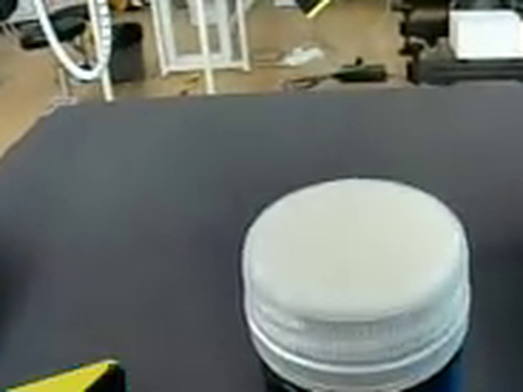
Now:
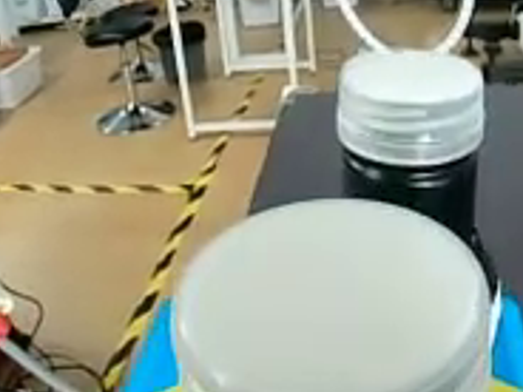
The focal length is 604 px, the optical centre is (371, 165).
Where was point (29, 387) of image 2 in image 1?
out of view
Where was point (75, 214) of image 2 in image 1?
out of view
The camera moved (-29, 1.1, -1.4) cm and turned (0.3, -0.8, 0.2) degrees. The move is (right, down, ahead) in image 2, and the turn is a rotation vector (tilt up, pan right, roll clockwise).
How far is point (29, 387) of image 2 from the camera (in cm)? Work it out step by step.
Same point in image 1: out of view, so can't triangulate
Depth ≈ 119.3 cm
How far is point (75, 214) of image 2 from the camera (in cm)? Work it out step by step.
Same point in image 1: out of view, so can't triangulate
Depth ≈ 187.2 cm
